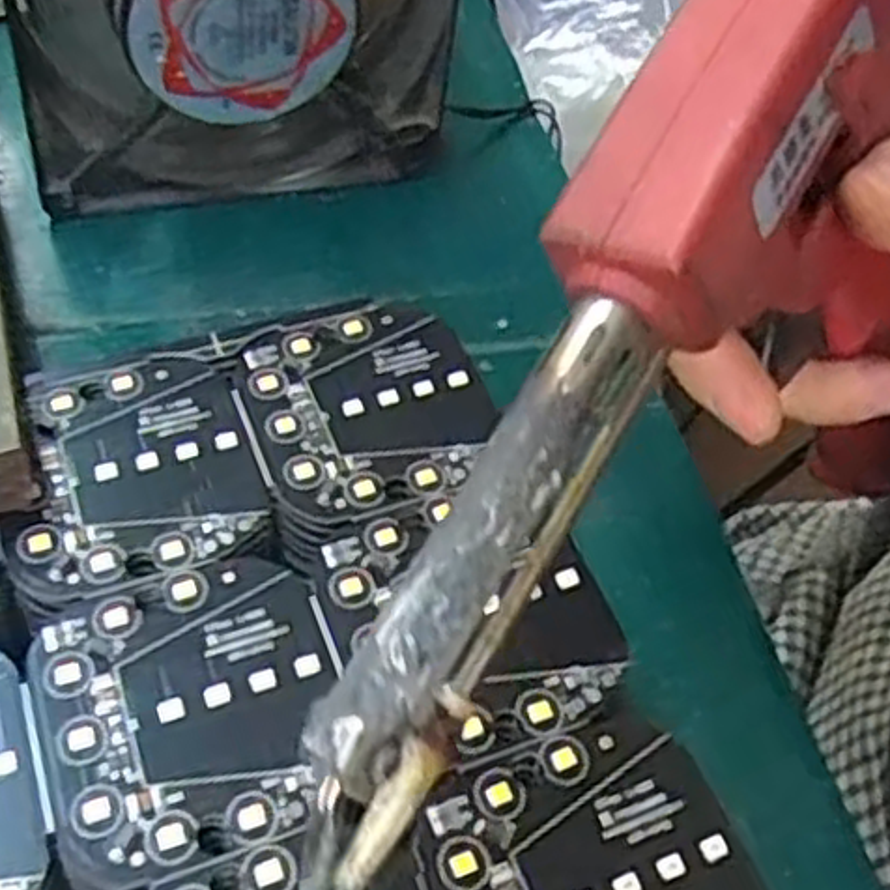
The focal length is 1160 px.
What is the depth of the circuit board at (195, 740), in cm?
20.6
